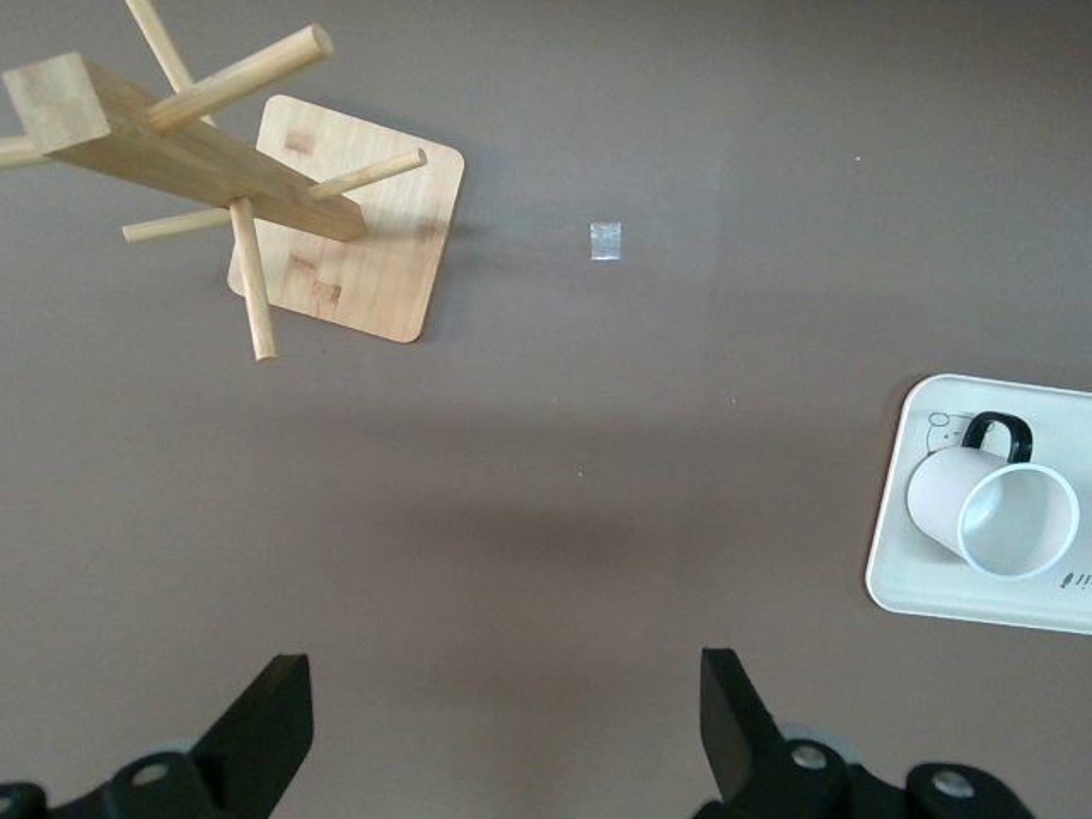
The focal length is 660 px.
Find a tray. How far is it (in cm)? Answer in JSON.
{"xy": [915, 579], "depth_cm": 59.7}
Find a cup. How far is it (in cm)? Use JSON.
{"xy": [1007, 512], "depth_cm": 57.6}
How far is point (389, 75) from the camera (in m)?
0.517
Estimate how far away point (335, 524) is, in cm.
57.7
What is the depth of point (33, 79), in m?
0.201
